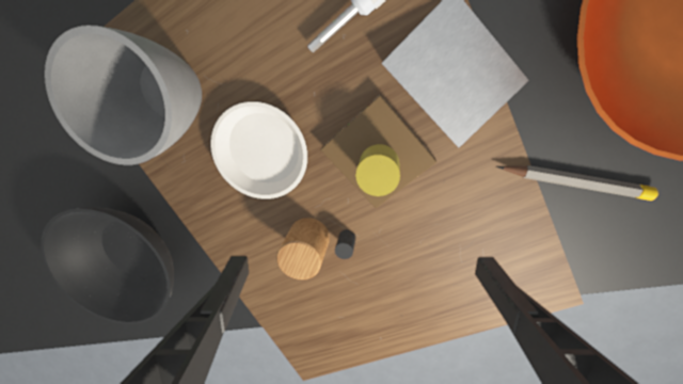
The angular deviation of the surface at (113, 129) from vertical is 12°.
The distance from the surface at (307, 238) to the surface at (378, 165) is 8.7 cm.
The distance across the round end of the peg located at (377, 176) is 3.1 cm.
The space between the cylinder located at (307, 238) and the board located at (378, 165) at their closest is 5.1 cm.
